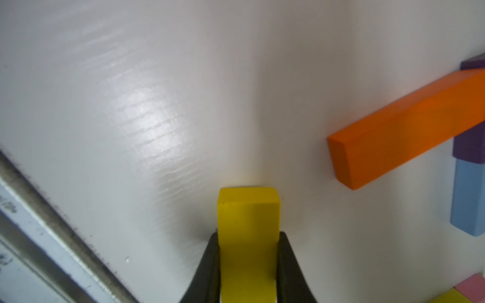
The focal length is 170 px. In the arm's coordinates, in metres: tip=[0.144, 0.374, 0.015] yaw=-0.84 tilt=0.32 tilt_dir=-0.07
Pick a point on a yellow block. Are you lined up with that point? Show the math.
Yellow block: at (248, 223)
Going straight down, the gripper lands at: (244, 246)
Offset right in the image ≈ -0.001 m
Offset up in the image ≈ 0.023 m
Image right, in the arm's axes = (cos(yaw), sin(yaw)) = (cos(-0.84), sin(-0.84)) = (0.667, -0.745)
Image up, in the arm's axes = (-sin(yaw), cos(yaw)) = (0.745, 0.667)
Move = offset right * image right + offset up * image up = -0.001 * (0.667, -0.745) + 0.023 * (0.745, 0.667) = (0.016, 0.016) m
Target = tip + move = (0.144, 0.374) + (0.016, 0.016) = (0.160, 0.390) m
Length of the move = sqrt(0.016^2 + 0.016^2) = 0.023 m
Lined up (within 0.02 m)? 0.023 >= 0.02, so no
